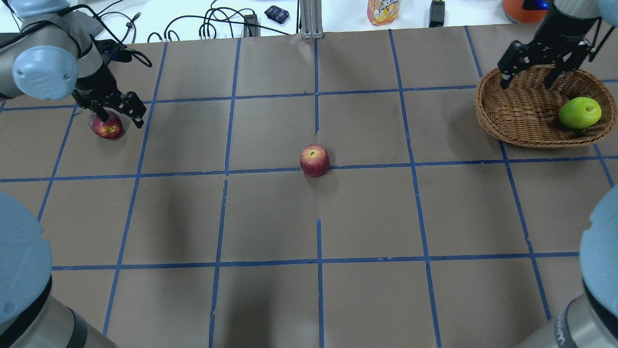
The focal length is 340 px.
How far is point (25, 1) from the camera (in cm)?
51.5
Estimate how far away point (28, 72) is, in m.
0.48
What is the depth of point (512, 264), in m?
0.76
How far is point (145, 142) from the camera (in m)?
0.95
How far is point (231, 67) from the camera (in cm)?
104.2
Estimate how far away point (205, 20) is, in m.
1.19
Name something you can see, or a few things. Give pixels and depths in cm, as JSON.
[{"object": "black power adapter", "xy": [437, 10], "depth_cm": 116.1}, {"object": "orange juice bottle", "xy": [379, 12], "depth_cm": 115.4}, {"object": "black cables on desk", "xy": [219, 22], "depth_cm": 123.0}, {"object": "aluminium frame post", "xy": [310, 10], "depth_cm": 96.9}, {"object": "dark blue checkered pouch", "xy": [278, 15], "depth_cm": 120.9}]
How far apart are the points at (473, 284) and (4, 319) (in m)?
0.78
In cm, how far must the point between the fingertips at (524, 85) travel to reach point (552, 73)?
5.2
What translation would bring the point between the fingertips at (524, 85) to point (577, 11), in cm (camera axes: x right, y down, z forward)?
-2.5, -7.3, -17.2
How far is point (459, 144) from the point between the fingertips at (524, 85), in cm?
22.1
